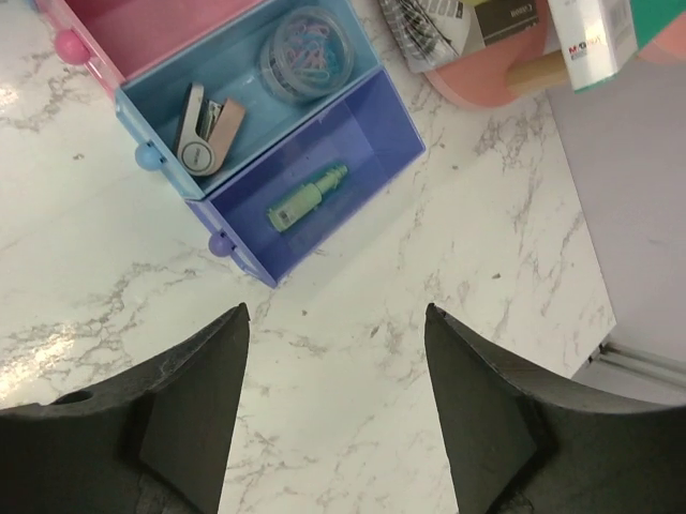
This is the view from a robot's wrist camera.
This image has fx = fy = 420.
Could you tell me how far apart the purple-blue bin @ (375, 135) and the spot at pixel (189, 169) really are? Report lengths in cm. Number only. 16.5
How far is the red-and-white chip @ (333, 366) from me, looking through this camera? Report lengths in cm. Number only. No red-and-white chip in this image
